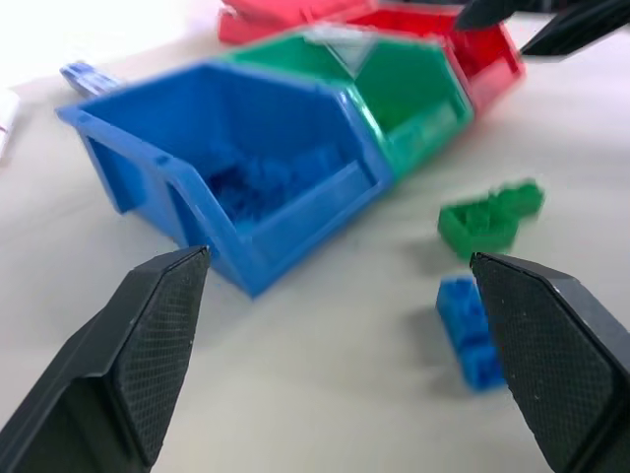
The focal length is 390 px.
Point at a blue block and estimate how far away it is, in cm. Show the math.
Position in the image: (472, 331)
Edges: (450, 278), (488, 388)
Apparent size = sqrt((488 - 450)^2 + (388 - 278)^2) = 116 px
Actual size ≈ 5.3 cm
Depth = focal length * actual size / apparent size = 390 * 5.3 / 116 = 17.8 cm
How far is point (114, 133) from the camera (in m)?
0.216
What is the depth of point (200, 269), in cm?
9.5
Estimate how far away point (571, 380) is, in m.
0.065
